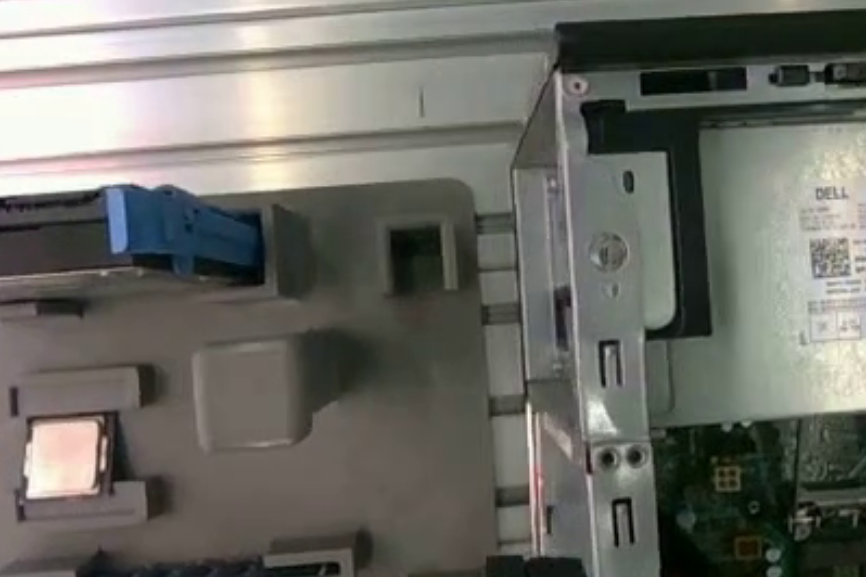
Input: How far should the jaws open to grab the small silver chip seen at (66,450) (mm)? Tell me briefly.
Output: The small silver chip seen at (66,450): about 34 millimetres.
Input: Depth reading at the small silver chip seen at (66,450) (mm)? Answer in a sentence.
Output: The small silver chip seen at (66,450) sits about 356 millimetres away.
